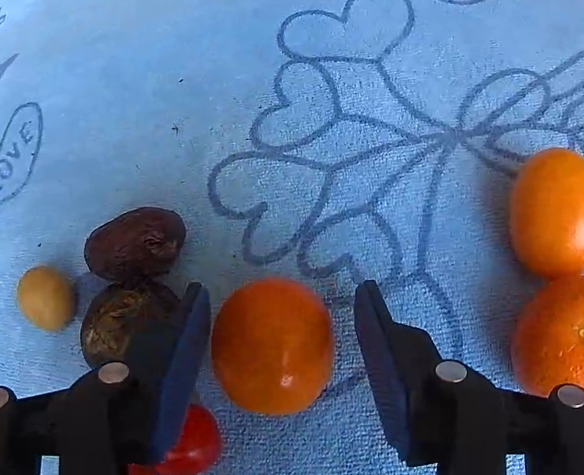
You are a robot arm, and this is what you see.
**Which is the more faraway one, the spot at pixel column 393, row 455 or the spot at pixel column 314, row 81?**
spot at pixel column 314, row 81

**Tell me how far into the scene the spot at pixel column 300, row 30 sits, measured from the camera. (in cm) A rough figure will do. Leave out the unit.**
20

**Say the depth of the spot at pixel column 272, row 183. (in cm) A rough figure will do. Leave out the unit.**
17

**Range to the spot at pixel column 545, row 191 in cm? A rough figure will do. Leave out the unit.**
11

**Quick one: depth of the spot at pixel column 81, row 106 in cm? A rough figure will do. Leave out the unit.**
22

